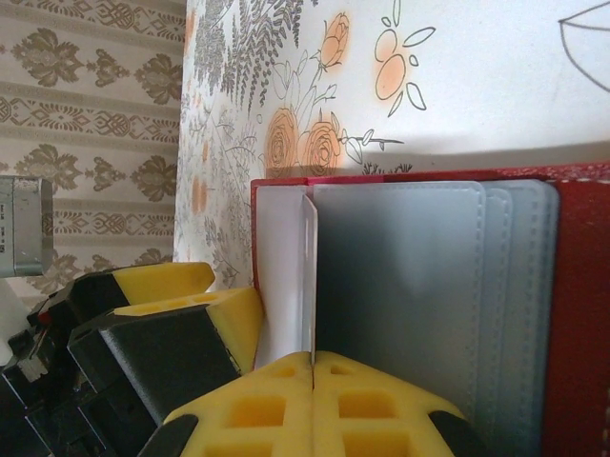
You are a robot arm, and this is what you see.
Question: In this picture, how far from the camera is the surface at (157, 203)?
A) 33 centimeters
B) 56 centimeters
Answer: B

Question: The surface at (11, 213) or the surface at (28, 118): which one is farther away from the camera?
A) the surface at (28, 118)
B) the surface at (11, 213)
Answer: A

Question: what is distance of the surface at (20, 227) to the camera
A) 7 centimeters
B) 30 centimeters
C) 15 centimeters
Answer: C

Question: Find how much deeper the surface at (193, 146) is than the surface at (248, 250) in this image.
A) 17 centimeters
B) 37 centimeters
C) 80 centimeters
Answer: A

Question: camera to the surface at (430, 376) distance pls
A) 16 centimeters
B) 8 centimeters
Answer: B

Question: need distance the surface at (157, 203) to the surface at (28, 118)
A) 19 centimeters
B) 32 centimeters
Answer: A

